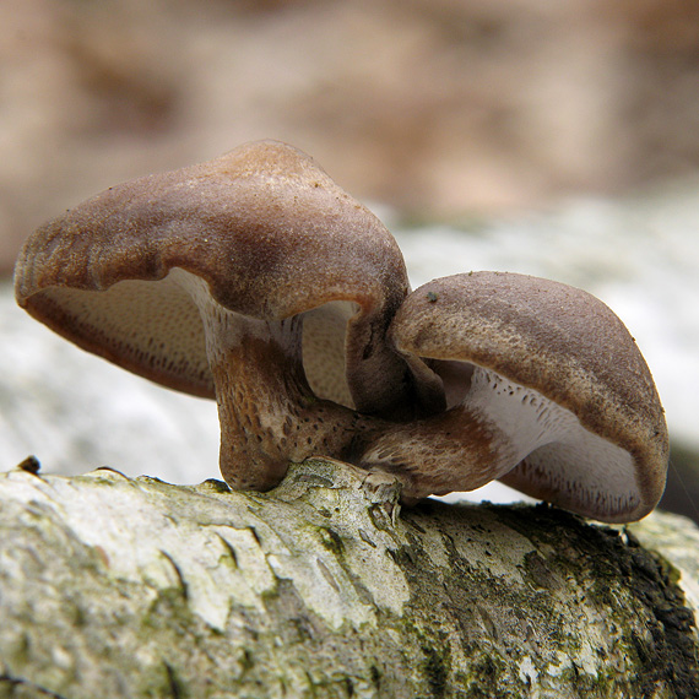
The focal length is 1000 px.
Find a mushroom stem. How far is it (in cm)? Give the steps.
Pixel: (269, 396)
Opposite edges: (180, 271), (305, 458)
Apparent span = sqrt((305 - 180)**2 + (458 - 271)**2) = 225 px
True span ~ 2.0 cm
Depth = focal length * true span / apparent span = 1000 * 2.0 / 225 = 8.9 cm
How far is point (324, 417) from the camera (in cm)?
9.1
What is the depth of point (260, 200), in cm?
8.2
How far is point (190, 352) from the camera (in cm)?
11.3
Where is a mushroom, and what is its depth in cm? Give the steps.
Pixel: (236, 299)
Opposite edges: (52, 222), (442, 399)
Apparent span = sqrt((442 - 52)**2 + (399 - 222)**2) = 428 px
True span ~ 3.7 cm
Depth = focal length * true span / apparent span = 1000 * 3.7 / 428 = 8.6 cm
